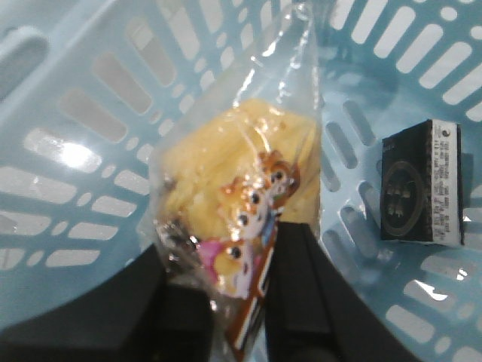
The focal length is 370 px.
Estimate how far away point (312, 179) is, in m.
0.13
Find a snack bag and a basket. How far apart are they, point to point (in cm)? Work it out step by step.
Snack bag: at (235, 170), depth ≈ 10.3 cm
Basket: at (101, 75), depth ≈ 15.4 cm
Gap in the image plane ≈ 6.8 cm
Depth gap = 15.4 - 10.3 = 5.1 cm
Total distance = √(gap in the image plane² + depth gap²) = √(6.8² + 5.1²) = 8.5 cm
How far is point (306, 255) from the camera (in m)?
0.10
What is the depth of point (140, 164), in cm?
22.8
